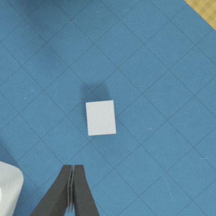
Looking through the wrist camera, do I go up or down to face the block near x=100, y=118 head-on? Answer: up
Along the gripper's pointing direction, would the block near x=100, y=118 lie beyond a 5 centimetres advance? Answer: Yes
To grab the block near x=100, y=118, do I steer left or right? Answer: right
